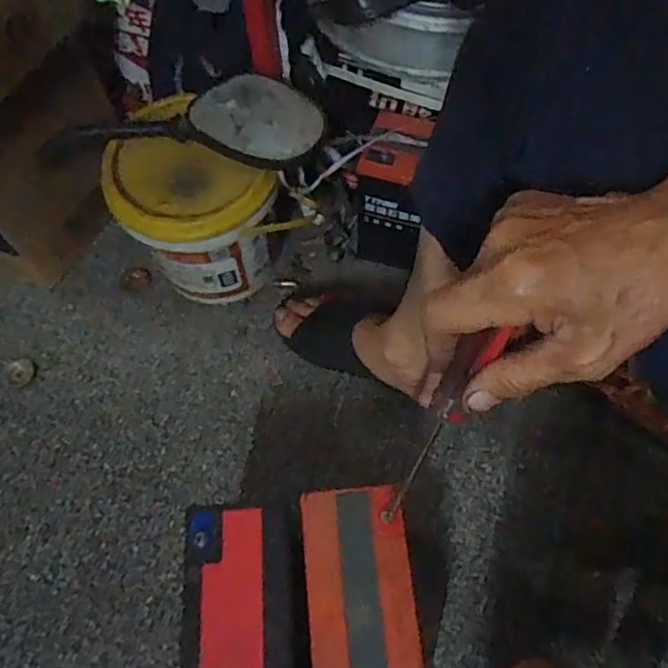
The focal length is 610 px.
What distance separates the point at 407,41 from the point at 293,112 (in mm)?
123

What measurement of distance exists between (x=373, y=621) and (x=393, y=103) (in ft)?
1.599

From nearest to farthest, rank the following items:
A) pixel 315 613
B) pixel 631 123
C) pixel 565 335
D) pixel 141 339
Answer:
pixel 565 335 → pixel 315 613 → pixel 631 123 → pixel 141 339

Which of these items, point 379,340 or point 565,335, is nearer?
point 565,335

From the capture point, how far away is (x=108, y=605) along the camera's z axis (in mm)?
568

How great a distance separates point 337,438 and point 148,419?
20.3 cm

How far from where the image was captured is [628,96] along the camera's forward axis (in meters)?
0.550

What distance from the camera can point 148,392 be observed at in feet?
2.177

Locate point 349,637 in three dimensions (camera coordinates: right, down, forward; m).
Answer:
(0.011, 0.204, 0.408)

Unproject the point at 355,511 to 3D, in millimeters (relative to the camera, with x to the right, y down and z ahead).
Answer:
(15, 130, 446)

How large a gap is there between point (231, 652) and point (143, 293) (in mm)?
435

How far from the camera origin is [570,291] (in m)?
0.238

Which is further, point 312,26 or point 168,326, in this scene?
point 168,326

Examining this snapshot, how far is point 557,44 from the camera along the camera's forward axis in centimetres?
53.5

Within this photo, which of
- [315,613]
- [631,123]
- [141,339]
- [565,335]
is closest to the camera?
[565,335]

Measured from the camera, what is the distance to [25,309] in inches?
28.09

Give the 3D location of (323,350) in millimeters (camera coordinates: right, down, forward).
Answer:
(-11, 18, 671)

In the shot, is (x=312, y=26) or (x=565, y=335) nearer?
(x=565, y=335)

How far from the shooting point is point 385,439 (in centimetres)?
64.0

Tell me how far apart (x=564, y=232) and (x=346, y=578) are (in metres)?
0.289

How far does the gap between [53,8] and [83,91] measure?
9.0 cm

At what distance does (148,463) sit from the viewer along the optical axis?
63.1 centimetres

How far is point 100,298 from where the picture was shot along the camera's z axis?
0.715 metres
